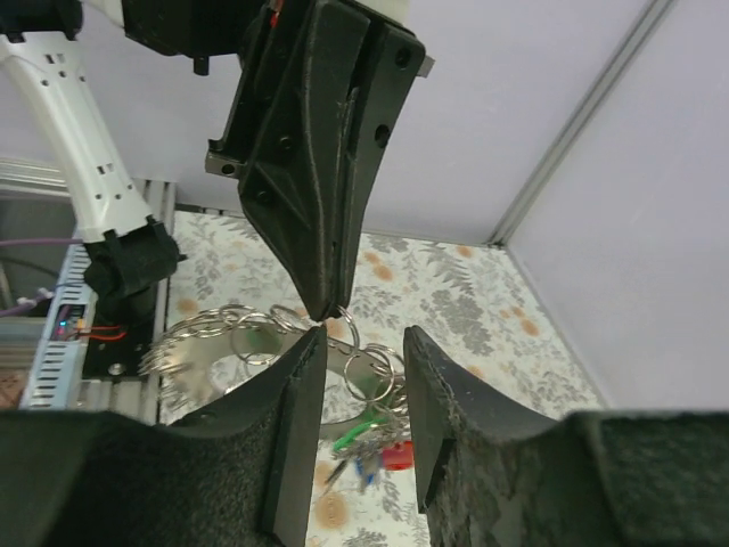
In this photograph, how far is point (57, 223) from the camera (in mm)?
662

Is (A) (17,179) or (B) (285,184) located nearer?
(B) (285,184)

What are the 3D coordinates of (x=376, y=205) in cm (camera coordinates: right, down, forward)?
(1.7, -15.3, 93.8)

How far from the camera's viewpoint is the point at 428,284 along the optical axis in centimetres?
84.2

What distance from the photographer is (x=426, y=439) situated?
9.8cm

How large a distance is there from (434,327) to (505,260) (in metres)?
0.329

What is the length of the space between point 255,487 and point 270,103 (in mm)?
169

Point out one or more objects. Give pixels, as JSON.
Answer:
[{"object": "rings", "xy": [216, 327]}]

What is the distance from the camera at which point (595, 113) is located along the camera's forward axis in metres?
0.859

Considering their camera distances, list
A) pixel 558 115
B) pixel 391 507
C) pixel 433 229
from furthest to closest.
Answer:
1. pixel 433 229
2. pixel 558 115
3. pixel 391 507

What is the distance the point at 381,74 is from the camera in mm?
181

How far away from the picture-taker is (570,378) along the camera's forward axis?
2.596ft

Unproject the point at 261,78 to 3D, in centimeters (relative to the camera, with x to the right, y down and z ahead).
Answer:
(-4.5, -8.4, 18.5)

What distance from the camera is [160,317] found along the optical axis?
58.6 cm

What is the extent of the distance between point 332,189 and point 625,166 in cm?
79.4

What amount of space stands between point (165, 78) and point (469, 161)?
0.570m

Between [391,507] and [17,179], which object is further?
[17,179]

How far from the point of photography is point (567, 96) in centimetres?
84.8
